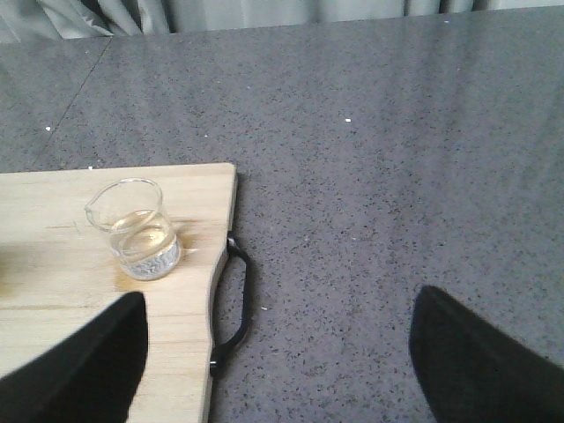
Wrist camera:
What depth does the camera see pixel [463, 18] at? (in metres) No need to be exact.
0.61 metres

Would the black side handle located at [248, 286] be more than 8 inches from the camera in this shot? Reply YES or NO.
YES

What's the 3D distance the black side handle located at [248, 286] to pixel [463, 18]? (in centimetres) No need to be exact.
51 centimetres

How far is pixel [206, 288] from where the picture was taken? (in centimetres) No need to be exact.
31 centimetres

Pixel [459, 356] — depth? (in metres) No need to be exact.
0.09 metres

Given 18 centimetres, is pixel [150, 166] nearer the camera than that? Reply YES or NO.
NO

